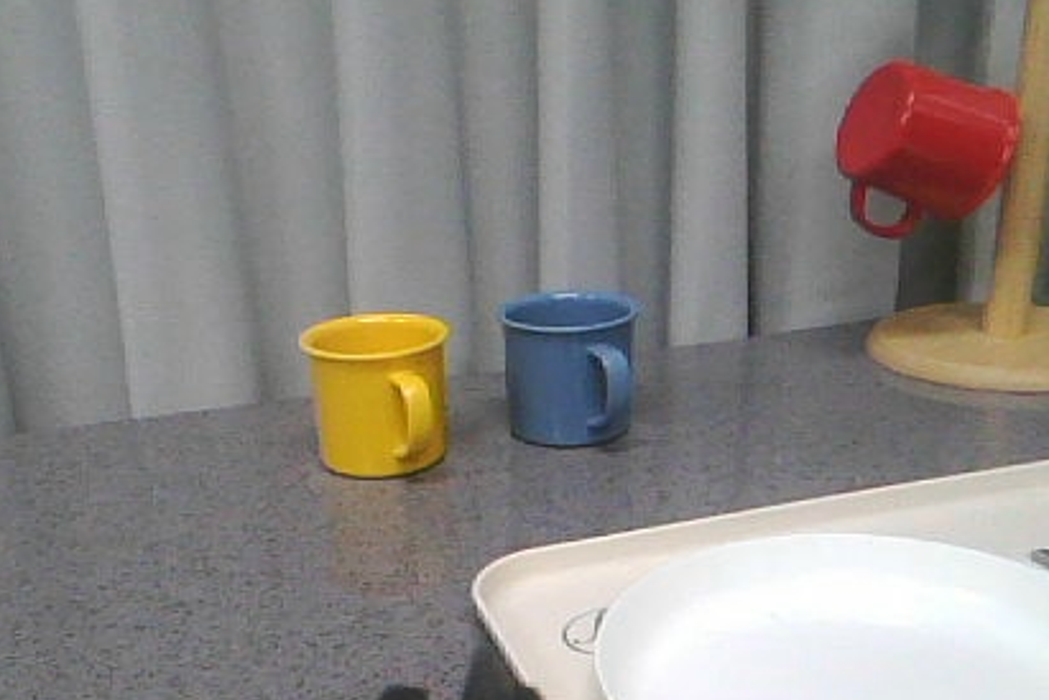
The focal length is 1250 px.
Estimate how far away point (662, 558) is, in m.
0.530
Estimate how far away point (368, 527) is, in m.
0.583
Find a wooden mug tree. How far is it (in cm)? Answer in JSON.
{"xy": [1017, 343], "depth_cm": 75.3}
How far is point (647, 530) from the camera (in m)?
0.534
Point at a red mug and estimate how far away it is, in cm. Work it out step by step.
Location: (927, 136)
Edge pixels: (838, 131), (999, 180)
Size in the image = √((999 - 838)² + (180 - 131)²) = 168 px
Actual size ≈ 9.3 cm
Depth = focal length × actual size / size in the image = 1250 × 9.3 / 168 = 69.2 cm
